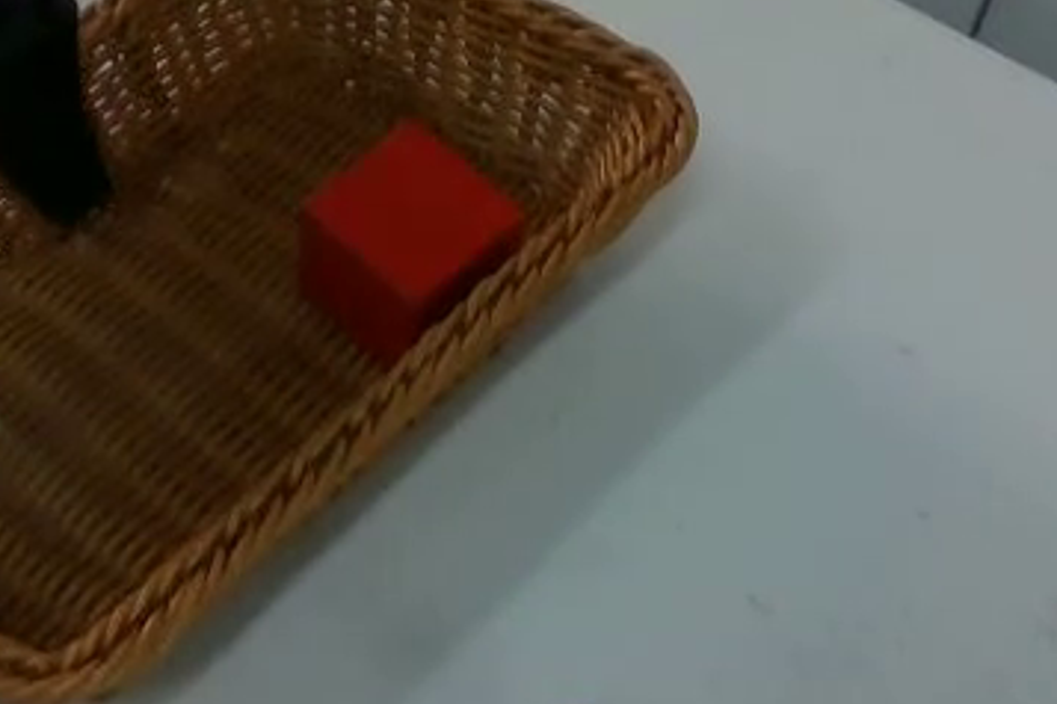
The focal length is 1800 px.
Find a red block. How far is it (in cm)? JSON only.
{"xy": [407, 232], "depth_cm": 54.1}
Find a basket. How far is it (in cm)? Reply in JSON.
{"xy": [31, 436], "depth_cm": 56.5}
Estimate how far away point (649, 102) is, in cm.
57.2
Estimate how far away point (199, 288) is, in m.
0.60
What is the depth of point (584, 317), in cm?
60.3
